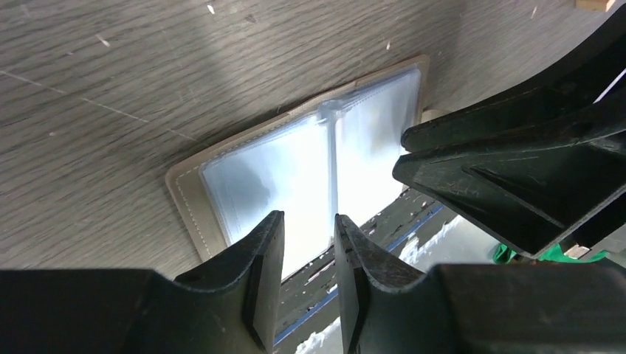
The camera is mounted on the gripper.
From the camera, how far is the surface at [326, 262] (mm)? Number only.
245

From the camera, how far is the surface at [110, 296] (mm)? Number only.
32

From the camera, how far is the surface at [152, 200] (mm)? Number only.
129

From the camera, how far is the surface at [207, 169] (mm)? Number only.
136

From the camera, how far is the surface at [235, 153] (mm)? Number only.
139

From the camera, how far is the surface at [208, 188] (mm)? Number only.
142

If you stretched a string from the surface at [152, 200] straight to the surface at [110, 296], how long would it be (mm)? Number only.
107

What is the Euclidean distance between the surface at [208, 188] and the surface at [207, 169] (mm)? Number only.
10

